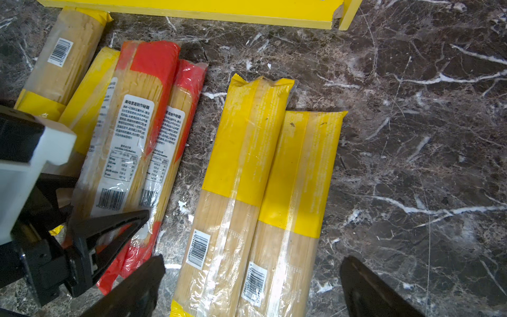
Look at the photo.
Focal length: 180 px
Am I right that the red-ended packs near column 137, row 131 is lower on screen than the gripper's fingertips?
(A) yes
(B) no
(B)

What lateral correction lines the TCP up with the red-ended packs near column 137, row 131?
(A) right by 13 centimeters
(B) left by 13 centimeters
(B)

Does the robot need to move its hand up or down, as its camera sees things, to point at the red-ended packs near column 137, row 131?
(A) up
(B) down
(A)

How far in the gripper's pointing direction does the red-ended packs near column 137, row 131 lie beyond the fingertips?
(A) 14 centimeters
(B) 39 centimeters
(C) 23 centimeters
(A)

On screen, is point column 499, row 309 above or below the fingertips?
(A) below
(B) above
(A)

